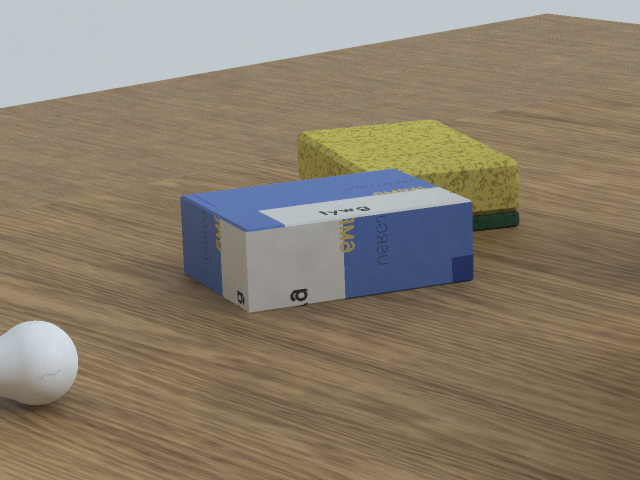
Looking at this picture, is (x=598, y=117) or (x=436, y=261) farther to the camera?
(x=598, y=117)

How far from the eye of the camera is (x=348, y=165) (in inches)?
35.29

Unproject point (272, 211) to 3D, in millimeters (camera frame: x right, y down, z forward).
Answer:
(-16, -10, 805)

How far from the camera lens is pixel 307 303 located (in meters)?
0.795

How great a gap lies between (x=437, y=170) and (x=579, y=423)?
9.24 inches

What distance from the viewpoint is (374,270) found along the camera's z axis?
2.633ft

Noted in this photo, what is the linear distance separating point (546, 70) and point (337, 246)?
5526 millimetres

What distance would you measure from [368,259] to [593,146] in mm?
266

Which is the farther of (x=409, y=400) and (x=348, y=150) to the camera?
(x=348, y=150)

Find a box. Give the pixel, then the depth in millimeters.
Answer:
[326,239], 793 millimeters

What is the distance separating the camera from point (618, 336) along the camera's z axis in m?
0.746

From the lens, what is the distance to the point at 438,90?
6.032m

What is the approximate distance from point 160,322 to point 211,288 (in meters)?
0.041

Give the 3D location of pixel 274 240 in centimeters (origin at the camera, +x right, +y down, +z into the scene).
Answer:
(-1.5, 0.0, 78.5)

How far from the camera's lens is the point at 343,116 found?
572.7 centimetres

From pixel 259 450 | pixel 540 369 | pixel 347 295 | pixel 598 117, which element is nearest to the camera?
pixel 259 450

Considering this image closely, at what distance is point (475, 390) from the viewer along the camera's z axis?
69.6 cm

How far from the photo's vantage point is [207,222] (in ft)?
2.668
